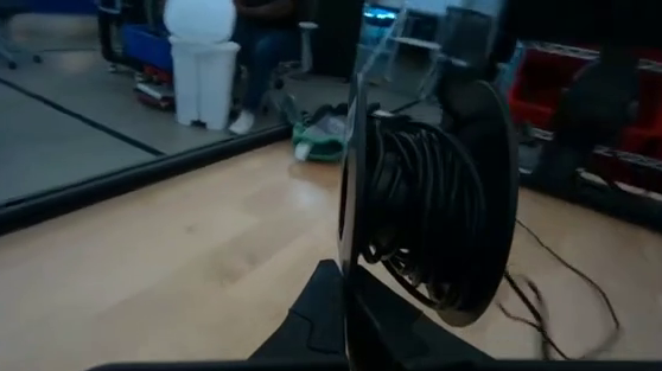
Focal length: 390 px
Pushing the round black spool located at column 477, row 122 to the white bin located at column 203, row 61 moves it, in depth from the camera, farther
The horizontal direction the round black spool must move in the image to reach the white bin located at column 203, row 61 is left.
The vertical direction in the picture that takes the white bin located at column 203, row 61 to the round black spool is down.
